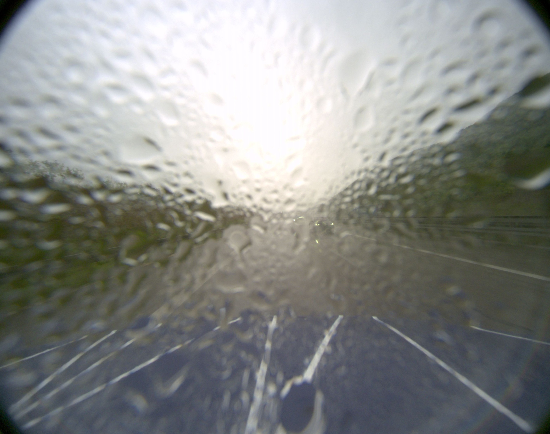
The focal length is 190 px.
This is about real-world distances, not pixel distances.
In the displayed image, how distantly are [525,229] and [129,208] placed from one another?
25.6 m

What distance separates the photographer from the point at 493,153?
5214 centimetres

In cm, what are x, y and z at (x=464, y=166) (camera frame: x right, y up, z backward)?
(5793, 1607, -5946)

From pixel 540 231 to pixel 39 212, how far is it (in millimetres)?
24592

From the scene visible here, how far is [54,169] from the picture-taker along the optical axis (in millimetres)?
13045

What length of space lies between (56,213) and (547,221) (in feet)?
74.1

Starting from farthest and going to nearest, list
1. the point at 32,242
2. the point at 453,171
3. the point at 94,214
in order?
the point at 453,171
the point at 94,214
the point at 32,242

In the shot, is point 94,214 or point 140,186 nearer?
point 94,214

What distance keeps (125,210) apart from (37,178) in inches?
189

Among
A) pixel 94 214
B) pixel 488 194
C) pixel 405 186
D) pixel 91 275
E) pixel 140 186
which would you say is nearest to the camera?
pixel 91 275

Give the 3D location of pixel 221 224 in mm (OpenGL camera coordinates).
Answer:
(-8664, -820, -30490)

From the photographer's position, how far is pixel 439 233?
13.1 m

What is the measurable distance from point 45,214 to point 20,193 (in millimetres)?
2460

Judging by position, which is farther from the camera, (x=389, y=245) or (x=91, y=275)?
(x=389, y=245)

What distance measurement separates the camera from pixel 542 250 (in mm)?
7694

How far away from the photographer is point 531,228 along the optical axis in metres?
9.62

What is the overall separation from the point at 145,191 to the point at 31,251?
15064mm

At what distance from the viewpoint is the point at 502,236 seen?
9.35 meters

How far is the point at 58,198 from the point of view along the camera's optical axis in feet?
38.7

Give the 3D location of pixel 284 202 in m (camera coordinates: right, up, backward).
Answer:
(0.14, 0.26, -3.01)

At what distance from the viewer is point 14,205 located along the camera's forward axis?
899 cm

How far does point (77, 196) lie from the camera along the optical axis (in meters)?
13.5

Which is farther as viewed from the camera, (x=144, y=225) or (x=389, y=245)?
(x=144, y=225)
